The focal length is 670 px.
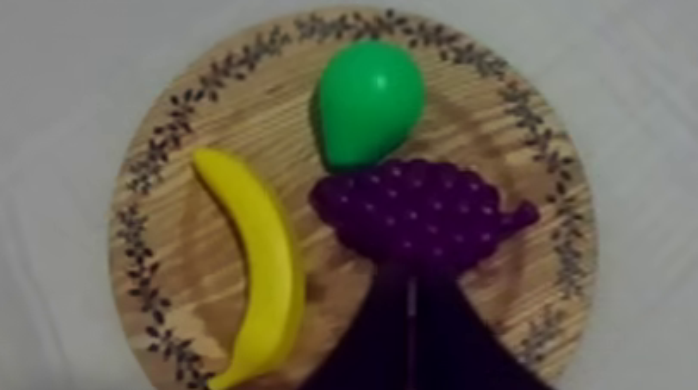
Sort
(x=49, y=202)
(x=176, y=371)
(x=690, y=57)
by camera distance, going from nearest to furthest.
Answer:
1. (x=176, y=371)
2. (x=49, y=202)
3. (x=690, y=57)

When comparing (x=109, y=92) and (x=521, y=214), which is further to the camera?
(x=109, y=92)

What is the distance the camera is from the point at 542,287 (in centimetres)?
43.2

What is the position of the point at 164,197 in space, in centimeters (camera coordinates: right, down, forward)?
(-12.4, 0.2, 43.8)

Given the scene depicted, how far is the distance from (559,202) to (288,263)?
7.50 inches

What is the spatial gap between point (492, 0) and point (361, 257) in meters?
0.231

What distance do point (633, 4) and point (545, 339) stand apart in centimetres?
29.2

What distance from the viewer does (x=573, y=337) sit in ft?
1.378

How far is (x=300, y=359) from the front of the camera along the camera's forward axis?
16.48 inches

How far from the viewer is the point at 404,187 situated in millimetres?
410

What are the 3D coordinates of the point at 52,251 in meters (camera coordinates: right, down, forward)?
(-0.210, 0.041, 0.437)

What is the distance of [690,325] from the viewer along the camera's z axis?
427mm

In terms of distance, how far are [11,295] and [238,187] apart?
0.620ft

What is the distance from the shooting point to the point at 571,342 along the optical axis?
1.375 feet

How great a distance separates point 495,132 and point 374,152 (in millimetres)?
94

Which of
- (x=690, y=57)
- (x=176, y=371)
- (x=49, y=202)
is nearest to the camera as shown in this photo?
(x=176, y=371)

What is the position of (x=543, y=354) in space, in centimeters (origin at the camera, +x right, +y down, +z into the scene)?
(12.7, 10.6, 41.8)

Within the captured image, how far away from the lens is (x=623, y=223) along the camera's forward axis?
17.72 inches

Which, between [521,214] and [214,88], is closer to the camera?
[521,214]

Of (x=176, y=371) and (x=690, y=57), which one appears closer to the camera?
(x=176, y=371)

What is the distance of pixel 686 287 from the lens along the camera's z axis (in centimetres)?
43.6

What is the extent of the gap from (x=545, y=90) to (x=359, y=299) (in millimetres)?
209

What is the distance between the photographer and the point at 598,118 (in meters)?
0.475
